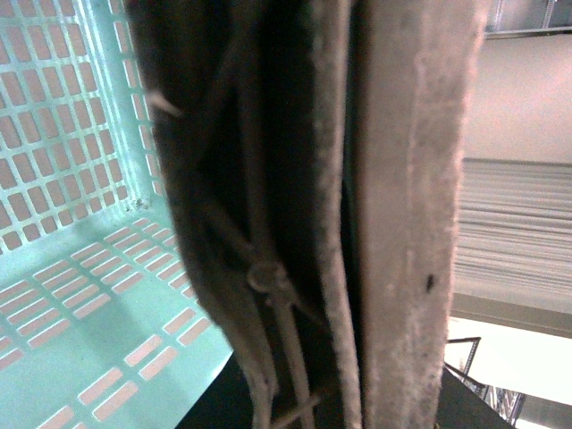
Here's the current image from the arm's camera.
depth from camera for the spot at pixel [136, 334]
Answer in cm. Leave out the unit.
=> 24.3
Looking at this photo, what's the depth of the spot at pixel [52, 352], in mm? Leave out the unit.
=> 229
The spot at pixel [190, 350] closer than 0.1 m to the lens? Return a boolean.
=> False
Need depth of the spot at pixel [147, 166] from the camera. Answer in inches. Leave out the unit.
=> 13.3
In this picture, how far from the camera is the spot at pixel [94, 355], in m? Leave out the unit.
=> 0.230
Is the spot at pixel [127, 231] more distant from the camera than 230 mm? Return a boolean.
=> True
